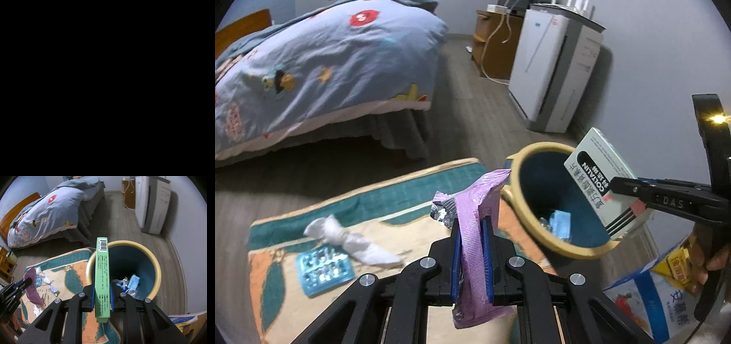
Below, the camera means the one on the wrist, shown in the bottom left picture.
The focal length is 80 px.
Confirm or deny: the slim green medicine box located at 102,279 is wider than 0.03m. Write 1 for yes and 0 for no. 0
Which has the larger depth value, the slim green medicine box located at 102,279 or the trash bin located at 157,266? the trash bin
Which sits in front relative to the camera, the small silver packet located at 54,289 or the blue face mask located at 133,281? The small silver packet is closer.
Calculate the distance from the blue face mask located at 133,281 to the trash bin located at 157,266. Close to 16.9cm.
